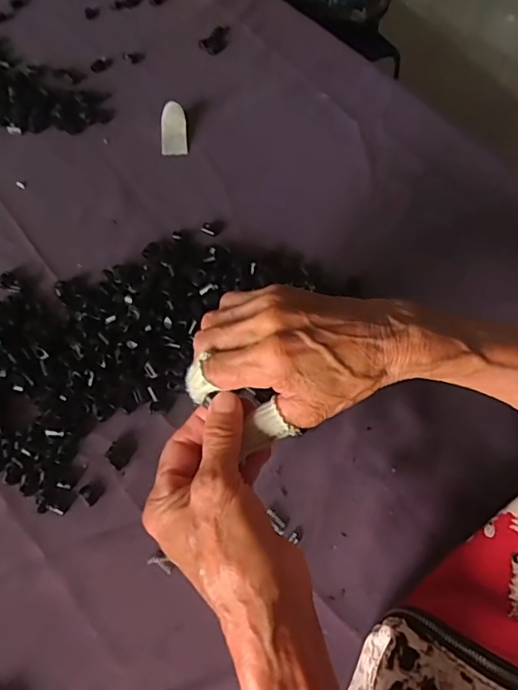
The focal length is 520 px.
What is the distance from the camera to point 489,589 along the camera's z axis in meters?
0.321

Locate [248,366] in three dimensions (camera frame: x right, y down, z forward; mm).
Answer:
(-6, 11, 270)

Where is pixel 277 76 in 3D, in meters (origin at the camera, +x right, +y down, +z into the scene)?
(0.022, -0.317, 0.613)

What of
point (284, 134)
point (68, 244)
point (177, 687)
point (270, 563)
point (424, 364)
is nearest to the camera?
point (270, 563)

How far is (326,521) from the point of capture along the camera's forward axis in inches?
14.77

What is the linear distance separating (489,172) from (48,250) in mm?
460

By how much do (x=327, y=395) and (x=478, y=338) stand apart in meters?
0.098

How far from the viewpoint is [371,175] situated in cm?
55.5

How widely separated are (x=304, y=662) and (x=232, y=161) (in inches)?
17.68

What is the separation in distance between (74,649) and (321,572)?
6.57 inches

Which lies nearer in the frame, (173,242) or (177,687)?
(177,687)

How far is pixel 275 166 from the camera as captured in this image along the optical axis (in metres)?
0.542

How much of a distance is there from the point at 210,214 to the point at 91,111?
0.189 meters

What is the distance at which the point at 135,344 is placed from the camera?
40.8 centimetres

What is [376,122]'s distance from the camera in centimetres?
58.4

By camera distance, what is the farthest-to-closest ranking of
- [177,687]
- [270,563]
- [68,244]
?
[68,244] → [177,687] → [270,563]

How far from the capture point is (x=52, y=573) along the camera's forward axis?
0.347 meters

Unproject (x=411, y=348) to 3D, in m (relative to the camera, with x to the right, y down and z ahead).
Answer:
(0.083, 0.002, 0.283)

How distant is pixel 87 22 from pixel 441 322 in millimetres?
595

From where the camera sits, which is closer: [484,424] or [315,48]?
[484,424]

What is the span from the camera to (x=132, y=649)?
0.329 metres

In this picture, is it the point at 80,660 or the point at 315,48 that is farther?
the point at 315,48

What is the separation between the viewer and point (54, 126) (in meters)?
0.544
